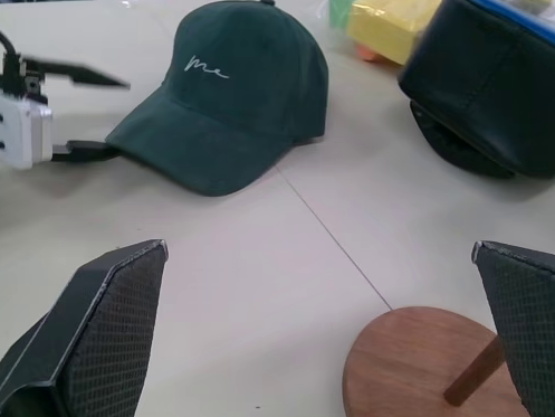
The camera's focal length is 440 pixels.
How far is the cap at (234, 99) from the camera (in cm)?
44.9
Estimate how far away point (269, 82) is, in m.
0.430
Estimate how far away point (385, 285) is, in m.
0.361
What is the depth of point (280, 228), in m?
0.390
